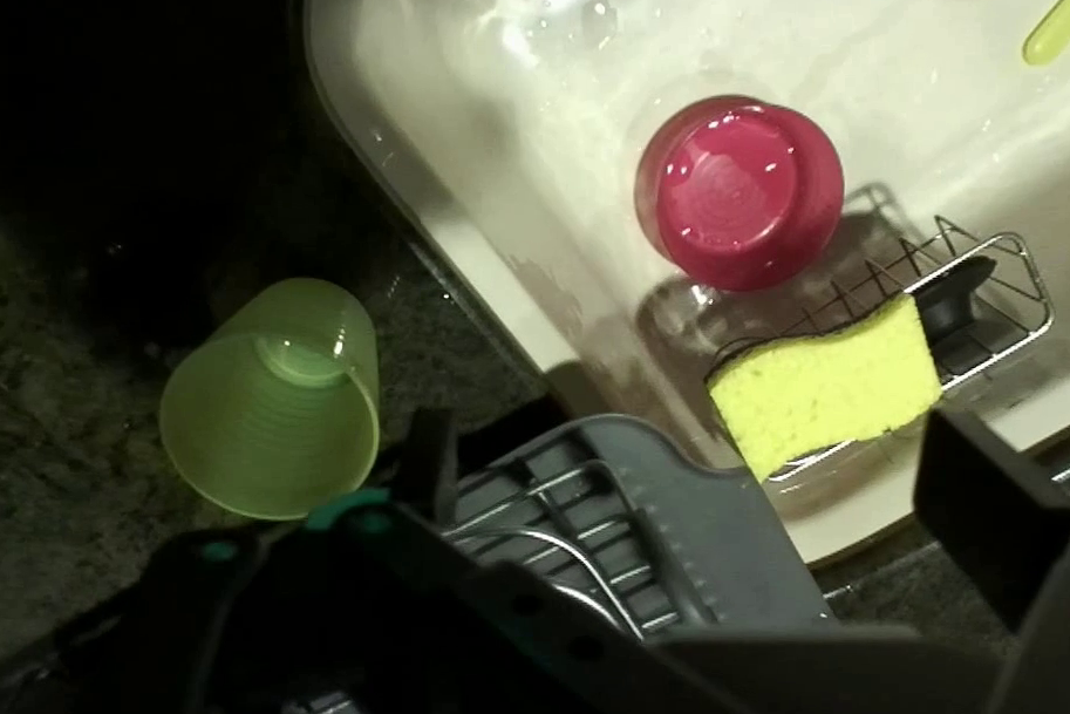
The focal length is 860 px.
Could a parallel gripper set to 6.2 centimetres close around the pink bowl?

No

So which is further, the pink bowl or the yellow cup?

The pink bowl

What depth would a depth sensor at the camera report for the yellow sponge?

46.1 centimetres

